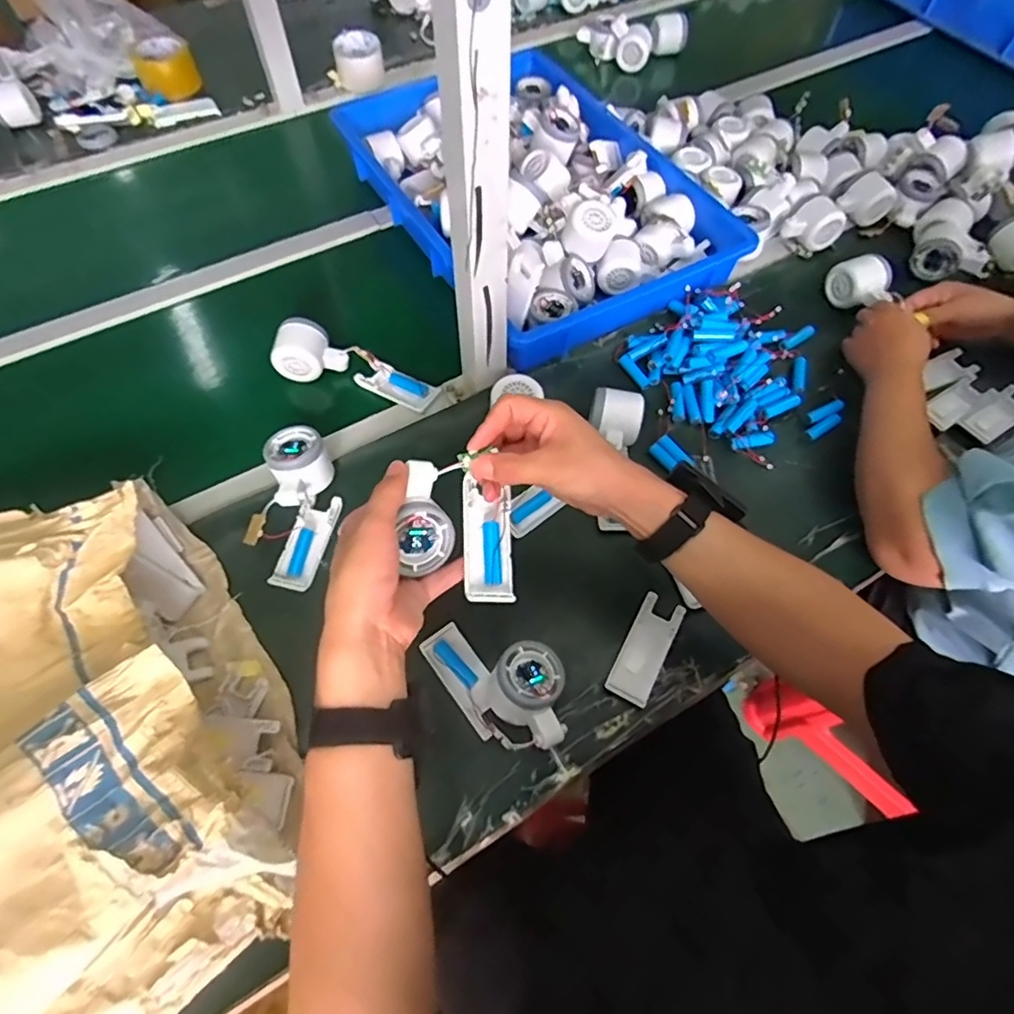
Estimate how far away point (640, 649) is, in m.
0.54
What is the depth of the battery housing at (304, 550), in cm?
58.9
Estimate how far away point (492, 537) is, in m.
0.45
